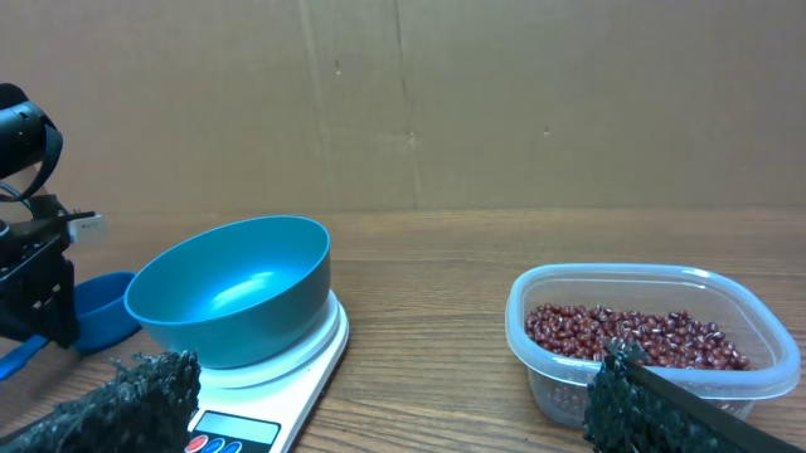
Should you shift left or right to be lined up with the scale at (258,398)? left
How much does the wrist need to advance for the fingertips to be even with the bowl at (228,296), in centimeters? 26.5 cm
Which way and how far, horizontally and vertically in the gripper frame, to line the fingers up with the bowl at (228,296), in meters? 0.172 m left, then 0.161 m down
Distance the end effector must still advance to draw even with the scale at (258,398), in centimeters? 15.3 cm
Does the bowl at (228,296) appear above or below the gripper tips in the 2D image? above
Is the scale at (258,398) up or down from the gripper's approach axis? down
